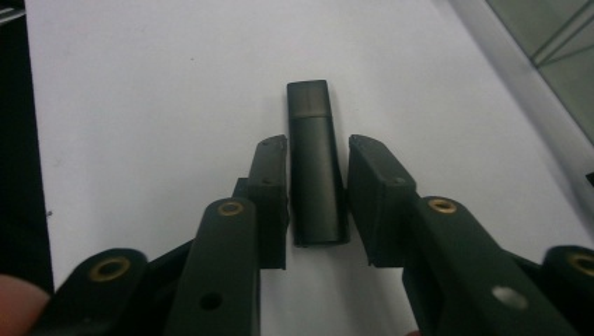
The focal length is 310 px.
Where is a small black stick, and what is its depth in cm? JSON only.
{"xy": [317, 164], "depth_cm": 9.7}
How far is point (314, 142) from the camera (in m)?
0.099
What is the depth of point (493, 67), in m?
0.122
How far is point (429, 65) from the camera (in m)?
0.124
